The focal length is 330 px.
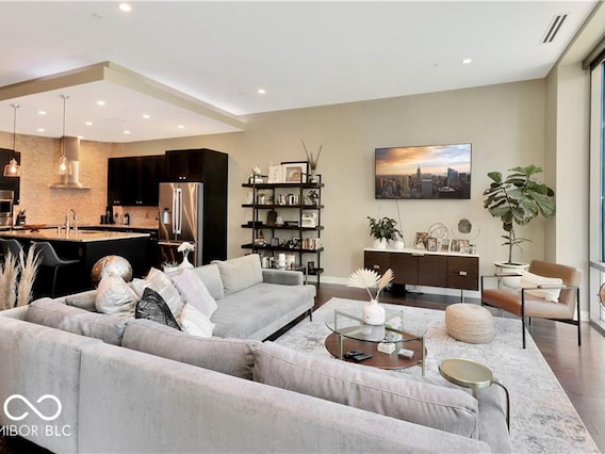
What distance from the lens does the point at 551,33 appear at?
3.56m

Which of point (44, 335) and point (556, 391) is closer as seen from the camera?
point (44, 335)

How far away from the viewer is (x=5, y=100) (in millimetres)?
5044

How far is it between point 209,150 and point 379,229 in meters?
3.71

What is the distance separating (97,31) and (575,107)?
5779mm

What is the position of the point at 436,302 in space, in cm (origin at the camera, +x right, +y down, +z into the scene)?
(204, 114, 494)

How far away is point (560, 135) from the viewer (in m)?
4.20

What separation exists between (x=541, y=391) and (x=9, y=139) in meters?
9.78

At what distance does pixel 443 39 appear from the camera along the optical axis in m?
3.73

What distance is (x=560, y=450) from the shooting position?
6.07ft

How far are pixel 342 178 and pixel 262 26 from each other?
311cm

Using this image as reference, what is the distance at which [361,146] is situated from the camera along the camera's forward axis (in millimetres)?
5968

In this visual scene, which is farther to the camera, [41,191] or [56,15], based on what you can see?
[41,191]

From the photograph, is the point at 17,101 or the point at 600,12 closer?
the point at 600,12

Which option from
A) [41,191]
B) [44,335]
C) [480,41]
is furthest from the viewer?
[41,191]

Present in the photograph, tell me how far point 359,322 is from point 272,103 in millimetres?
4637

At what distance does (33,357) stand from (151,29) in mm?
3372

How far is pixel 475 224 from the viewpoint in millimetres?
5194

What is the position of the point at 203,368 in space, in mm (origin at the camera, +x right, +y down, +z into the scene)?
(-424, 612, 1449)

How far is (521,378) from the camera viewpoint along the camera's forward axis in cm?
265

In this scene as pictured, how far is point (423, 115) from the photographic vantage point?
18.1 feet

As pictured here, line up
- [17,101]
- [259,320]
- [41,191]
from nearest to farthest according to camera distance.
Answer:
[259,320]
[17,101]
[41,191]

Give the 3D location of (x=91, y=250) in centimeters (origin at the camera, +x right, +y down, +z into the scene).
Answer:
(-307, 35, 494)
